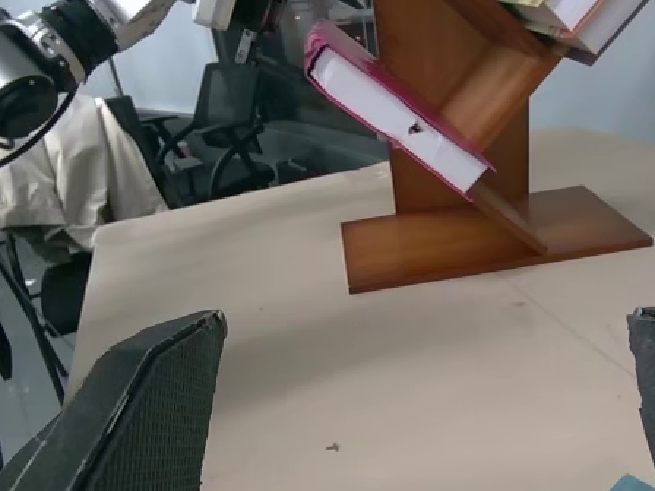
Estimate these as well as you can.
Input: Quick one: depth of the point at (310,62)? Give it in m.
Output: 0.408m.
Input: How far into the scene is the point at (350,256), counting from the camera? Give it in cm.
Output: 58.5cm.
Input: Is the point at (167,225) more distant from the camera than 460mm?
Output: Yep.
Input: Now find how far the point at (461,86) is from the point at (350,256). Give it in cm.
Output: 20.7cm.
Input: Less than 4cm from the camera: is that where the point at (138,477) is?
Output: Nope.
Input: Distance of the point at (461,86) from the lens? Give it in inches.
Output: 22.9in.
